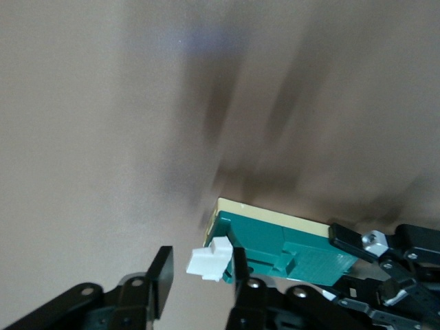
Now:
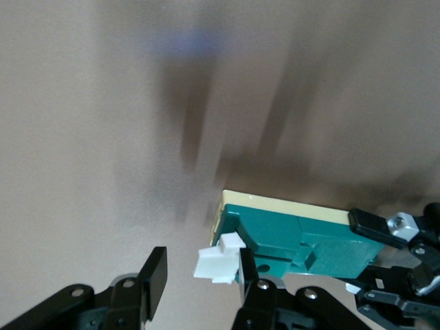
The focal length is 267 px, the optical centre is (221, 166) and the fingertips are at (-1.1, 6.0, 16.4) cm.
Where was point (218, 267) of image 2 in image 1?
[208, 266]
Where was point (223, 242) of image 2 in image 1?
[214, 244]
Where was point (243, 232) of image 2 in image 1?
[233, 237]
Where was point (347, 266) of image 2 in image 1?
[324, 274]
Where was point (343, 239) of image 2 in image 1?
[321, 250]
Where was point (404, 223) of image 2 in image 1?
[376, 240]
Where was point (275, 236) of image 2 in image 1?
[260, 243]
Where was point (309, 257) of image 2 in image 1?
[290, 263]
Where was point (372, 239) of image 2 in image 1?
[347, 252]
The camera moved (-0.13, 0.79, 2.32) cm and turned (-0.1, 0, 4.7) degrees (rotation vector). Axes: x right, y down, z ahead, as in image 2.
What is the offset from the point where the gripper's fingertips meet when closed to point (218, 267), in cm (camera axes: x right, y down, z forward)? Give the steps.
In image 1: (208, 266)
Lens distortion: small
Corrected for the turn = (208, 266) rotated by (0.1, 0, -4.7) degrees = (216, 266)
Parallax in x = 216 - 218 = -2 px, too small to triangulate
Estimated depth ≈ 16.2 cm
Right of the camera = (x - centre x) * depth / focal length = (218 - 221) * 16.2 / 267 = -0.2 cm
Down from the camera = (y - centre y) * depth / focal length = (267 - 166) * 16.2 / 267 = 6.1 cm
Offset = (right, down, depth) - fingertips = (-0.2, 6.1, 16.2) - (-1.1, 6.0, 16.4) = (0.9, 0.1, -0.2) cm
Between the fingers? yes
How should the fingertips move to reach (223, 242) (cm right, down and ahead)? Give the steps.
In image 1: (214, 244)
Lens distortion: small
Corrected for the turn = (214, 244) rotated by (0.1, 0, -4.7) degrees = (220, 244)
Parallax in x = 220 - 223 = -3 px, too small to triangulate
Estimated depth ≈ 15.8 cm
Right of the camera = (x - centre x) * depth / focal length = (223 - 221) * 15.8 / 267 = 0.1 cm
Down from the camera = (y - centre y) * depth / focal length = (242 - 166) * 15.8 / 267 = 4.5 cm
Offset = (right, down, depth) - fingertips = (0.1, 4.5, 15.8) - (-1.1, 6.0, 16.4) = (1.2, -1.5, -0.6) cm
Between the fingers? maybe
